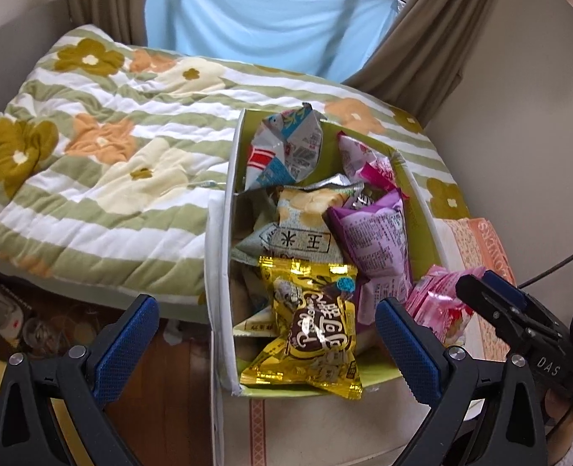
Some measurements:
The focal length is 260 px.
- Checking: how far is the point at 309,113 from my camera right now? Use a full sentence.
- Relative to the camera, the point at 309,113 sits at a depth of 227 millimetres.
- Distance of the point at 142,395 from the lens? Use a full sentence.
- The point at 142,395 has a depth from the camera of 670 millimetres.
- how far away is the point at 204,24 from the camera in this shot
Tell me briefly.
- The point at 204,24 sits 901 millimetres from the camera.
- Tell me the distance from the viewpoint to the point at 325,28. Use a full sentence.
- Looking through the camera, the point at 325,28 is about 997 millimetres away.
- Checking: how far is the point at 449,287 from the point at 204,24? Use a full sentence.
- Between the point at 449,287 and the point at 204,24, the distance is 1385 millimetres.
- What depth does the camera see the point at 175,353 at? Use a full sentence.
- The point at 175,353 lies at roughly 795 millimetres from the camera.
- Let me know the depth of the point at 449,287. Use a full sentence.
- From the viewpoint of this photo, the point at 449,287 is 186 millimetres away.
- Give the depth of the point at 393,155 relative to the camera. Use a full sentence.
- By my estimate, the point at 393,155 is 366 millimetres from the camera.
